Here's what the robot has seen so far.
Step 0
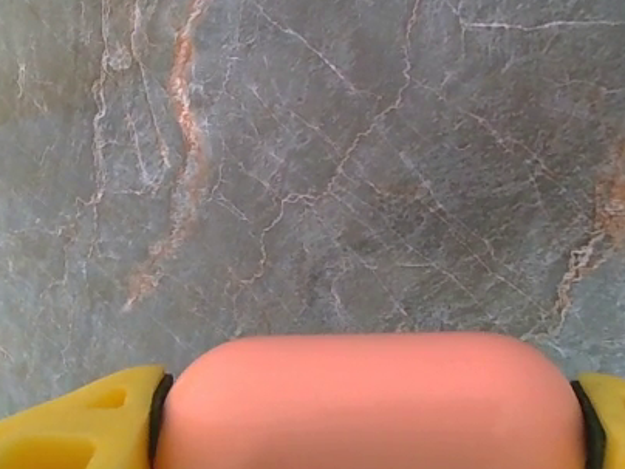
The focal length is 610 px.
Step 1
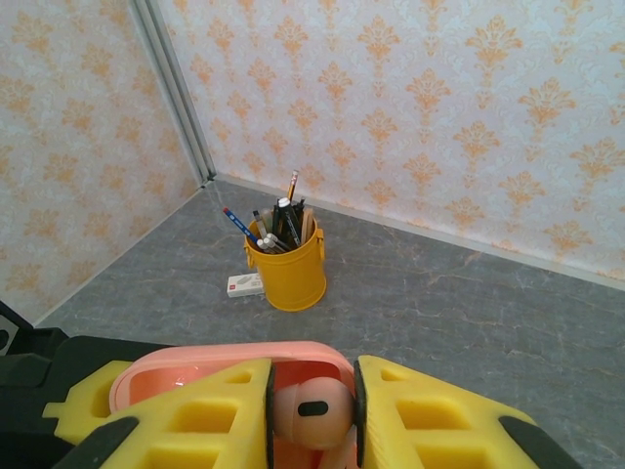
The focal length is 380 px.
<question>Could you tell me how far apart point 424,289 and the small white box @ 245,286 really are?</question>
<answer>0.262 metres</answer>
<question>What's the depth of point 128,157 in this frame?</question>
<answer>0.729 metres</answer>
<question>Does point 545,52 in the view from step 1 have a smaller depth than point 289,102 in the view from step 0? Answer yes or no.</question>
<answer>no</answer>
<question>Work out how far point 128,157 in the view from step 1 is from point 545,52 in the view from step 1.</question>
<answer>0.691 metres</answer>
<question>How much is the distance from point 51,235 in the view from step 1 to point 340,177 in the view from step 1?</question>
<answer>0.510 metres</answer>
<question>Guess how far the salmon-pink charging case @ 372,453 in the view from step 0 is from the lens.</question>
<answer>0.069 metres</answer>
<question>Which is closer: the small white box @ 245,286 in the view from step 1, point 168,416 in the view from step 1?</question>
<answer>point 168,416 in the view from step 1</answer>
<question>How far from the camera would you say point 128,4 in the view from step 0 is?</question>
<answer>0.159 metres</answer>
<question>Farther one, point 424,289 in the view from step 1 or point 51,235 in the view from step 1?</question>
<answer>point 51,235 in the view from step 1</answer>
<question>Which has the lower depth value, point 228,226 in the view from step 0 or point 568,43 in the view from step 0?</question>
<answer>point 568,43 in the view from step 0</answer>
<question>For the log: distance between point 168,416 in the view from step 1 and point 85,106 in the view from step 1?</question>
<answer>0.722 metres</answer>
